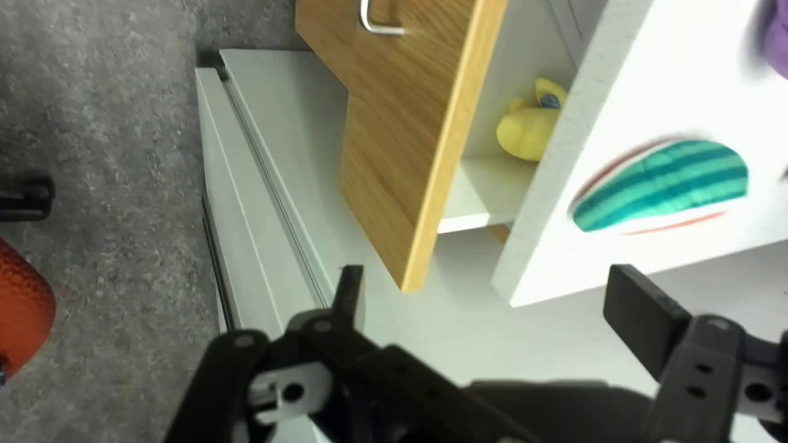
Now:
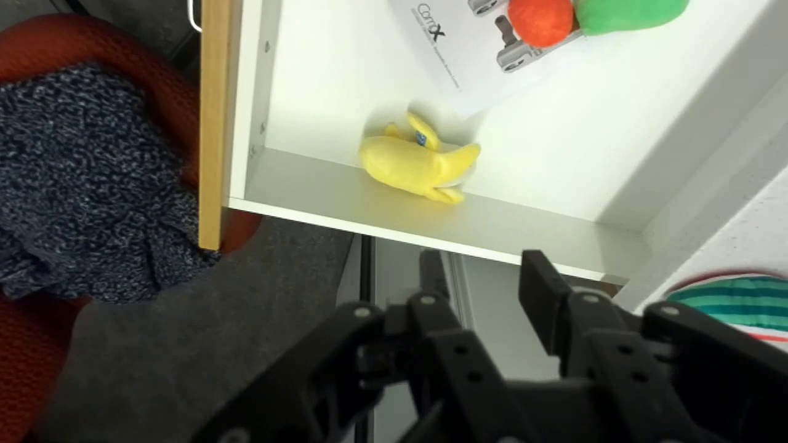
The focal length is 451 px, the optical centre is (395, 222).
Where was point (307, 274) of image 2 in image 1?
[181, 338]
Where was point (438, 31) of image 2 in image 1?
out of view
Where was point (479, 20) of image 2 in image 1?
out of view
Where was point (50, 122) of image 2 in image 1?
out of view
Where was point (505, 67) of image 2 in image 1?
out of view
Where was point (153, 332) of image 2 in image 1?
out of view
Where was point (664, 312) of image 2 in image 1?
on the gripper
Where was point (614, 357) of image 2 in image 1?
on the gripper
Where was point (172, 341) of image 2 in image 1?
out of view
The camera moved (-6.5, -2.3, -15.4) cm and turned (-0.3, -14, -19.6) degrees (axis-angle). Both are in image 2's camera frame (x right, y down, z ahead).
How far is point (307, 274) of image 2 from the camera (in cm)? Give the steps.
Same point in image 1: (181, 338)
Lens distortion: small
Corrected for the turn = (181, 338) rotated by (0.3, 14, 19.6) degrees = (279, 272)
Parallax in x = 279 - 307 = -28 px
Pixels from centre = 279 - 395 = -116 px
Depth = (focal length * move right - pixels from centre * move ahead) / parallax = (451 * (-6.5) - (-116) * (-15.4)) / (-28) = (-2931.5 - 1786.4) / (-28) = -4717.9 / (-28) = 168.5 cm
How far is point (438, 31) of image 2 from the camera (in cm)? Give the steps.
Same point in image 1: out of view, so can't triangulate
Estimated depth: about 40.8 cm
